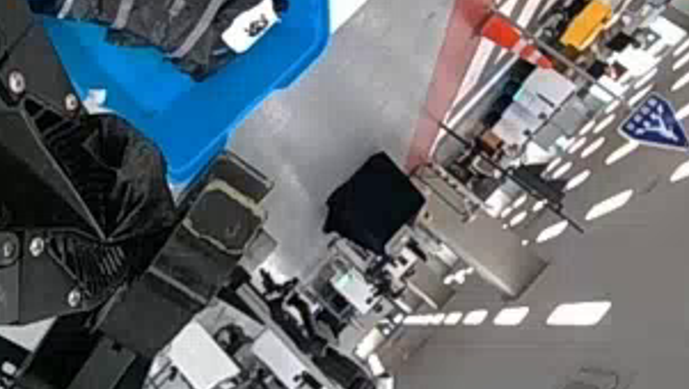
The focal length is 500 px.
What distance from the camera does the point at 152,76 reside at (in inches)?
18.34

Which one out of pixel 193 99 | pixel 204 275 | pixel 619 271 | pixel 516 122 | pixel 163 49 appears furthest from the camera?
pixel 516 122

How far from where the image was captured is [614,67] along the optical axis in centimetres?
889.0

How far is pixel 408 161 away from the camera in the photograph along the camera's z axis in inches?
279.71

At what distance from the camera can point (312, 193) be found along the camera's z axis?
467.1cm

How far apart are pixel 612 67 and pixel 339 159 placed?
654.1 centimetres

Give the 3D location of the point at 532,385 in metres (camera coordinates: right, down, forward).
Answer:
(1.768, 1.825, 4.936)

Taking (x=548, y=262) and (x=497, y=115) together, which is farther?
(x=497, y=115)

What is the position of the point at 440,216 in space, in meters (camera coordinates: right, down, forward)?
(1.420, 0.326, 7.690)

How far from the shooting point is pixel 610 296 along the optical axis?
4.946m

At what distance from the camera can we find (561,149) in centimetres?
928.5

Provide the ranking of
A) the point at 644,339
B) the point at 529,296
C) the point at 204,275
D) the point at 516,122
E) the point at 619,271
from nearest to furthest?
the point at 204,275, the point at 644,339, the point at 619,271, the point at 529,296, the point at 516,122

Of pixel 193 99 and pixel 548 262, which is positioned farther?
pixel 548 262

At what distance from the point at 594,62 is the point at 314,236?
6.020 m

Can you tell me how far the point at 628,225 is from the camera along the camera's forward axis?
5.777m

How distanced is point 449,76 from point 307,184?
7.040 feet

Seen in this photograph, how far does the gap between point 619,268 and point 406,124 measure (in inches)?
100.58

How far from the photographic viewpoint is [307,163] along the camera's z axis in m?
3.963

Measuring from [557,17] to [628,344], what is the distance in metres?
5.227

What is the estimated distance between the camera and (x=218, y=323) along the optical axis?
475.7cm

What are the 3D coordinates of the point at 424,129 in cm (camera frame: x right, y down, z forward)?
(98.3, -82.5, 637.6)

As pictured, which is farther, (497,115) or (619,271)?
(497,115)

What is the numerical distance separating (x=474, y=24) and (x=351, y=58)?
214.2cm
